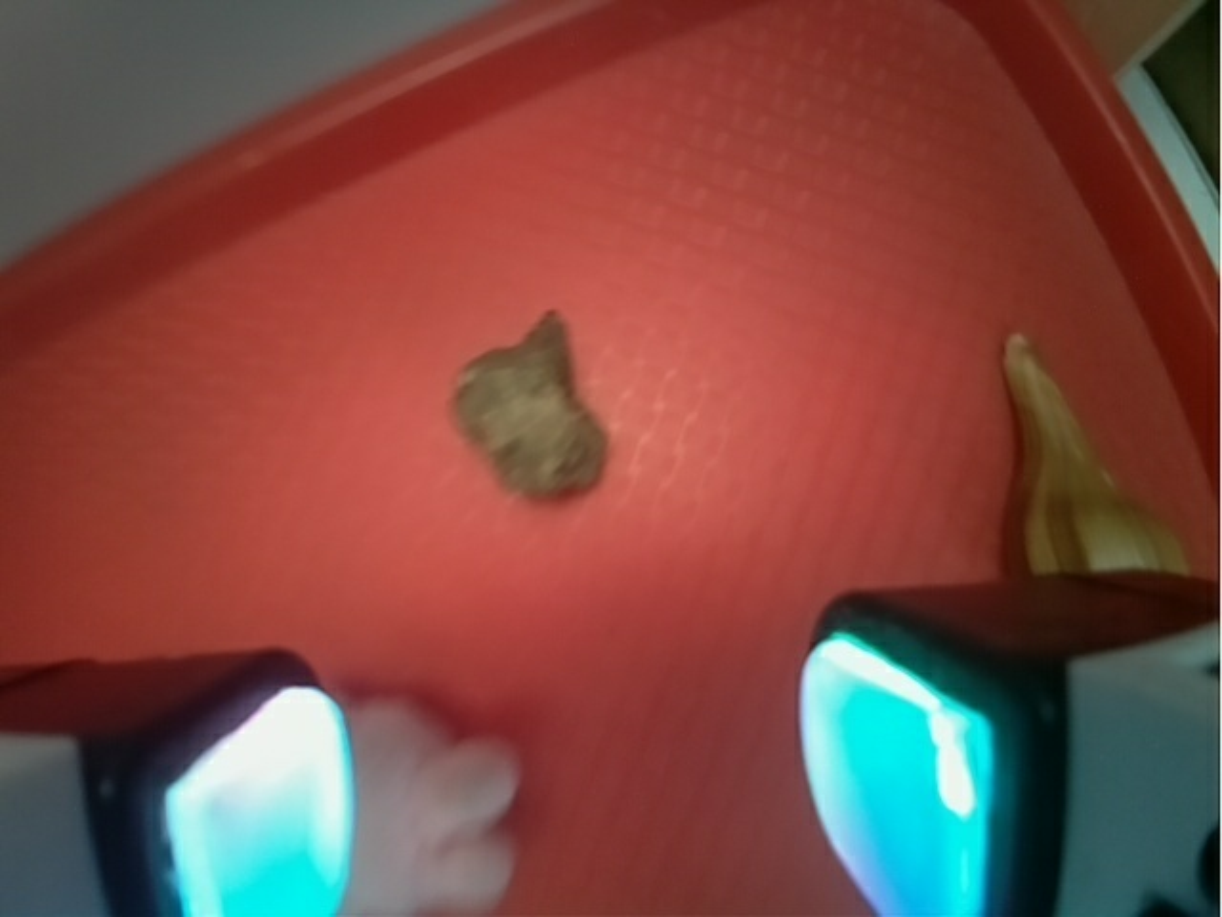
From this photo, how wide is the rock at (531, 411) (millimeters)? approx. 25 millimeters
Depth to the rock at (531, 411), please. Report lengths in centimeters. approx. 13 centimeters
